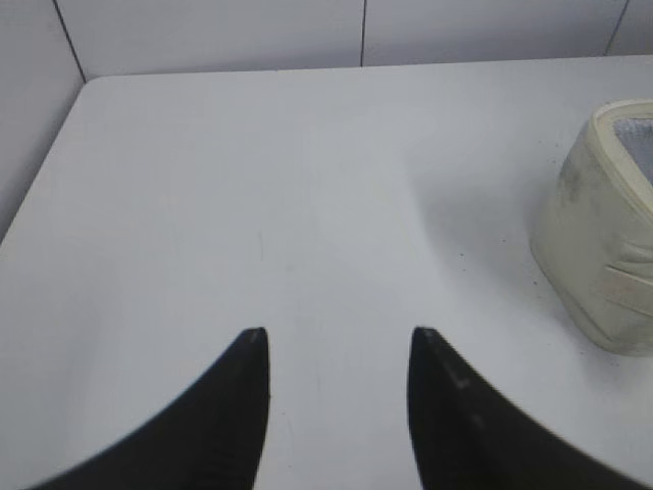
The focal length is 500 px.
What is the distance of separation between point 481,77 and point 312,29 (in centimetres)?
23.2

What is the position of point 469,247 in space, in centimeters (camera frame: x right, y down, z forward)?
(13.2, 1.9, 46.7)

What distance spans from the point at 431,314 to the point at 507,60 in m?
0.442

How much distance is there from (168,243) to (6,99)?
0.741ft

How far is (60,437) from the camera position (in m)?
0.346

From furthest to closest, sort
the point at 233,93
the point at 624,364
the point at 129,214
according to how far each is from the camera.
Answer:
the point at 233,93 > the point at 129,214 > the point at 624,364

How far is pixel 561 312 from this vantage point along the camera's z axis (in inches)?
16.50

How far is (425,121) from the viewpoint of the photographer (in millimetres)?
599

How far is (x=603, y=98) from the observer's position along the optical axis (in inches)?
25.00

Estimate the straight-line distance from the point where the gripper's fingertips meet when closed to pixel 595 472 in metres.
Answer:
0.063

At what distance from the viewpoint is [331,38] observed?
687 millimetres

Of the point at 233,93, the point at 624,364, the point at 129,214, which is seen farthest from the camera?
the point at 233,93

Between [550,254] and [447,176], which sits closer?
[550,254]

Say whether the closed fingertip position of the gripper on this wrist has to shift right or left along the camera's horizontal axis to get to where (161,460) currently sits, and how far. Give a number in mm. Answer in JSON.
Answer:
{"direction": "left", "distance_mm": 25}

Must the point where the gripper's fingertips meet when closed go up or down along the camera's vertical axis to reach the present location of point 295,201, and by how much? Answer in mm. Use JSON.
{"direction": "up", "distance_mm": 61}

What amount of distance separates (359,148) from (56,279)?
12.84 inches

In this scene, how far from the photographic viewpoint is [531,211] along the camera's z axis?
0.500 m

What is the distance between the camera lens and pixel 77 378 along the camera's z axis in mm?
375

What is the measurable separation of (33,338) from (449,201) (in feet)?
1.273

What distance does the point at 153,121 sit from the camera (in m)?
0.591

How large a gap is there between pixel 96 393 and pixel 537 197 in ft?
1.427

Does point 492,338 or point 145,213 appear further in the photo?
point 145,213

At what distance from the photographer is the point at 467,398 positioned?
3.36 inches

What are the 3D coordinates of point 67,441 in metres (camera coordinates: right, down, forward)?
(-0.177, 0.145, 0.344)

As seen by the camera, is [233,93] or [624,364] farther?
[233,93]

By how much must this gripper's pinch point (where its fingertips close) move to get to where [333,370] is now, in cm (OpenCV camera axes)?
(0.1, 7.3, 26.1)

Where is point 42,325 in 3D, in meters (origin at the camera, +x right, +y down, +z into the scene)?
(-0.228, 0.078, 0.405)
